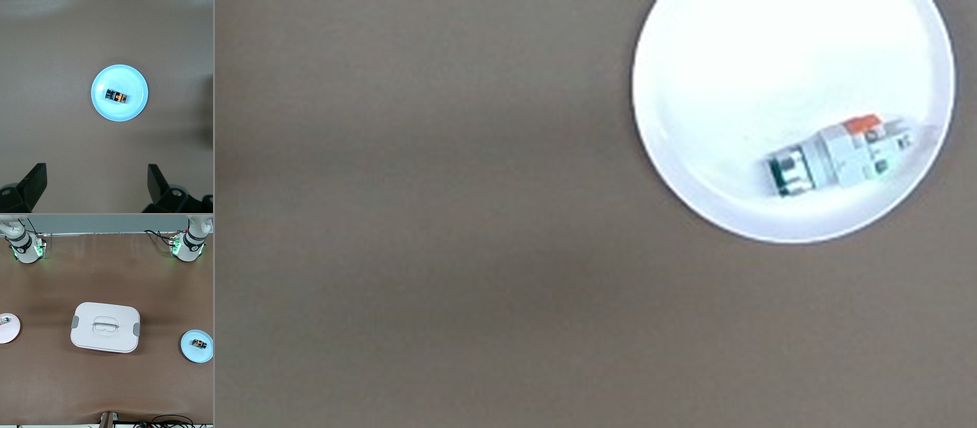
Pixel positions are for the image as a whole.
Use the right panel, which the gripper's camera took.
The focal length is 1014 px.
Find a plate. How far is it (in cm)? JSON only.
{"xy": [756, 37], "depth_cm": 59.2}
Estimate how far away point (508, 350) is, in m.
0.626
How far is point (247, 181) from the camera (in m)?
0.613
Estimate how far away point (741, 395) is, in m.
0.627
